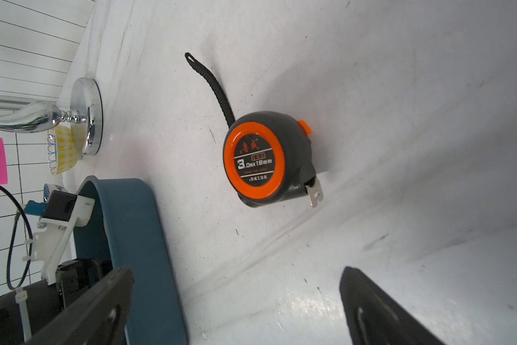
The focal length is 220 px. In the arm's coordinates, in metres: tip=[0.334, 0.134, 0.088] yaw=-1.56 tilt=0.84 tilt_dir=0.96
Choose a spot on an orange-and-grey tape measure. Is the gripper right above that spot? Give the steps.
Orange-and-grey tape measure: pixel (257, 162)
Going straight down, the gripper lands at: (309, 234)
Offset right in the picture ≈ -0.018 m
Offset up in the picture ≈ 0.046 m
Picture right, in the arm's axes = (cos(yaw), sin(yaw)) = (cos(-1.56), sin(-1.56)) = (0.011, -1.000)
Picture up, in the arm's axes = (-sin(yaw), cos(yaw)) = (1.000, 0.011)
Move = offset right × picture right + offset up × picture up = -0.018 × (0.011, -1.000) + 0.046 × (1.000, 0.011) = (0.046, 0.019) m
New position = tip + move = (0.334, 0.134) + (0.046, 0.019) = (0.380, 0.153) m
Length of the move = √(0.046² + 0.019²) = 0.050 m
Lined up (within 0.02 m)? 0.050 ≥ 0.02, so no
